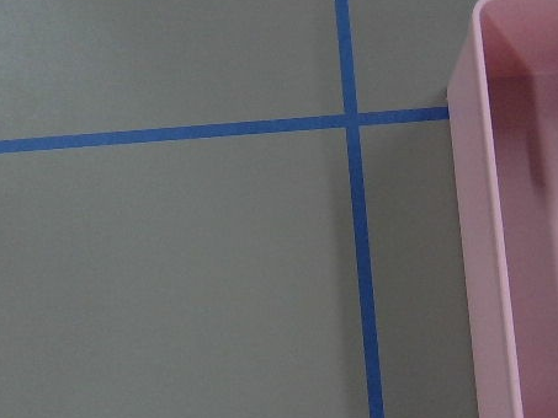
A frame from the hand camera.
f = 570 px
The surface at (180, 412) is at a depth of 39.2 centimeters.
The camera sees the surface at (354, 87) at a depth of 42.6 centimeters.
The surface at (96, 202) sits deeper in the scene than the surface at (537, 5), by 8.4 centimeters.
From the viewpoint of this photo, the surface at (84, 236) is 41.6 centimeters away.
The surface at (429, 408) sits 38.6 centimeters from the camera.
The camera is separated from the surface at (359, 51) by 43.0 centimeters.
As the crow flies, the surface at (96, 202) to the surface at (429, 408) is 27.8 centimeters.
